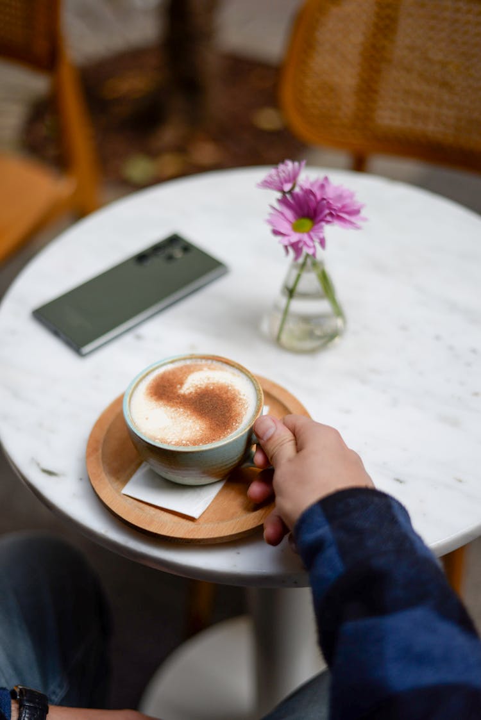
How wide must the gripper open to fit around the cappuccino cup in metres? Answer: 0.099
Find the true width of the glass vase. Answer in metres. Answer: 0.079
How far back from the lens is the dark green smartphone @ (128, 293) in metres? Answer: 0.906
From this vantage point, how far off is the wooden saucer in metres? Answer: 0.705
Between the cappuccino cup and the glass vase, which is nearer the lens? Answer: cappuccino cup
